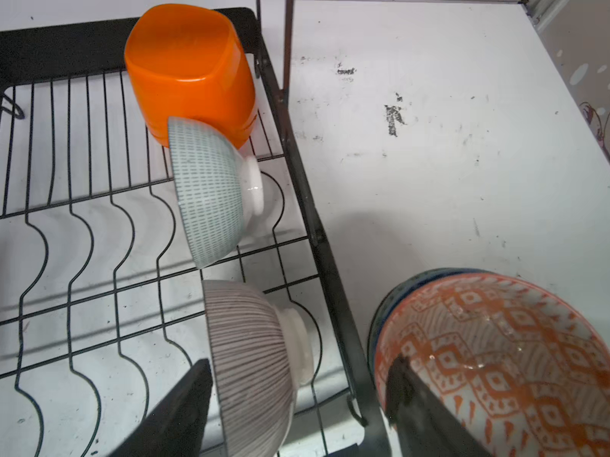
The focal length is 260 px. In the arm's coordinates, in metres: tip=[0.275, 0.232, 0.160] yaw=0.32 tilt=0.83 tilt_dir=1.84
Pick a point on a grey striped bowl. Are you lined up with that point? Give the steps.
Grey striped bowl: at (249, 368)
Where the gripper would land if lowered vertically: (292, 355)
Gap right in the image ~ -0.022 m
Gap up in the image ~ -0.004 m
Image right, in the arm's axes = (cos(yaw), sin(yaw)) = (cos(0.32), sin(0.32)) = (0.949, 0.315)
Image up, in the arm's axes = (-sin(yaw), cos(yaw)) = (-0.315, 0.949)
Move = gap right * image right + gap up * image up = -0.022 * (0.949, 0.315) + (-0.004) * (-0.315, 0.949) = (-0.020, -0.011) m
Goal = tip + move = (0.275, 0.232) + (-0.020, -0.011) = (0.255, 0.221) m
Distance to move = sqrt((-0.020)**2 + (-0.011)**2) = 0.023 m
Lined up (within 0.02 m)? 0.023 >= 0.02, so no
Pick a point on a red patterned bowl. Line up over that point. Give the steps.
Red patterned bowl: at (499, 347)
Where the gripper would land if lowered vertically: (292, 355)
Gap right in the image ~ 0.144 m
Gap up in the image ~ 0.001 m
Image right, in the arm's axes = (cos(yaw), sin(yaw)) = (cos(0.32), sin(0.32)) = (0.949, 0.315)
Image up, in the arm's axes = (-sin(yaw), cos(yaw)) = (-0.315, 0.949)
Move = gap right * image right + gap up * image up = 0.144 * (0.949, 0.315) + 0.001 * (-0.315, 0.949) = (0.136, 0.046) m
Goal = tip + move = (0.275, 0.232) + (0.136, 0.046) = (0.411, 0.278) m
Distance to move = sqrt(0.136**2 + 0.046**2) = 0.144 m
Lined up before moving (within 0.02 m)? 0.144 >= 0.02, so no
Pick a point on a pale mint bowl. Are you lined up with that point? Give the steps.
Pale mint bowl: at (205, 189)
Where the gripper would land if lowered vertically: (292, 355)
Gap right in the image ~ -0.057 m
Gap up in the image ~ 0.092 m
Image right, in the arm's axes = (cos(yaw), sin(yaw)) = (cos(0.32), sin(0.32)) = (0.949, 0.315)
Image up, in the arm's axes = (-sin(yaw), cos(yaw)) = (-0.315, 0.949)
Move = gap right * image right + gap up * image up = -0.057 * (0.949, 0.315) + 0.092 * (-0.315, 0.949) = (-0.083, 0.069) m
Goal = tip + move = (0.275, 0.232) + (-0.083, 0.069) = (0.192, 0.301) m
Distance to move = sqrt((-0.083)**2 + 0.069**2) = 0.108 m
Lined up (within 0.02 m)? 0.108 >= 0.02, so no
